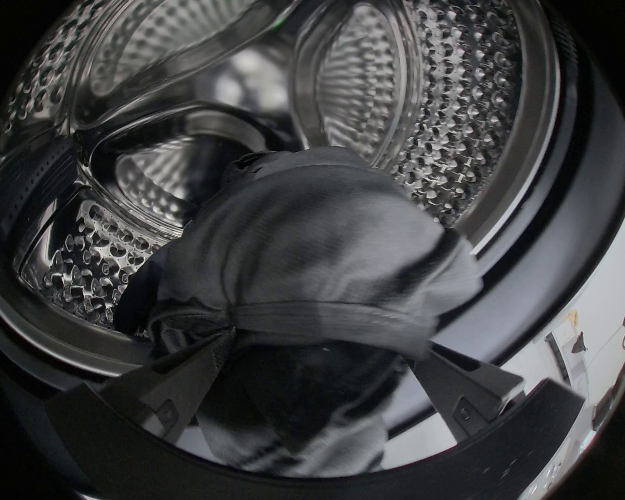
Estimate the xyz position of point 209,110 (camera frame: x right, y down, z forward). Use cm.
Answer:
(-10.6, -14.4, 12.7)

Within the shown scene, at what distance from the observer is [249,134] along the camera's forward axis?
0.16m

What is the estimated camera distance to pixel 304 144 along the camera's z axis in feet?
0.60

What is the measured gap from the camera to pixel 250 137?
16.4 cm

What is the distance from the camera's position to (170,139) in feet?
0.45

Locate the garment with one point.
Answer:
[313, 246]

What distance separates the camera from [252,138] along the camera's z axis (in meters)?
0.16

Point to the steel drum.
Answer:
[455, 99]

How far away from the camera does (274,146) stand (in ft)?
0.59

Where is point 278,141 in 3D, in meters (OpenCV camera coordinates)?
(-0.038, -0.127, 0.175)

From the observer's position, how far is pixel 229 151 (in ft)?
0.56

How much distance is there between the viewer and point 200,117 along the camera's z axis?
130 mm
